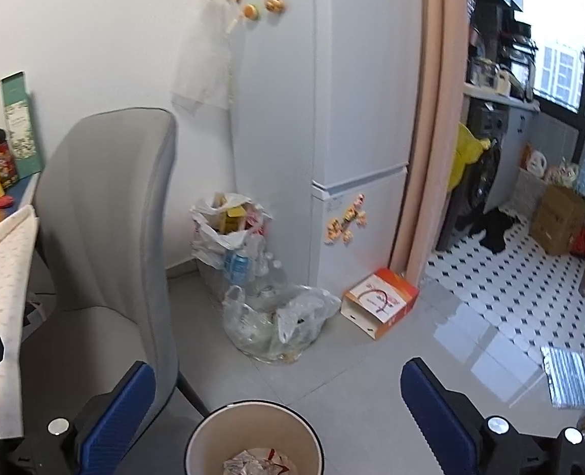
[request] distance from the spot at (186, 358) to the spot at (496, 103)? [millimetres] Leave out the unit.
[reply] 1928
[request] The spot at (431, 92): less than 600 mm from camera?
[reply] no
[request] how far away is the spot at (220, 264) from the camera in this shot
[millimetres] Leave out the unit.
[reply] 1102
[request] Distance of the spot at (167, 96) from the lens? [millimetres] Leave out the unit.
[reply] 986
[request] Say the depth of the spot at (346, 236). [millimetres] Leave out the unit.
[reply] 1046
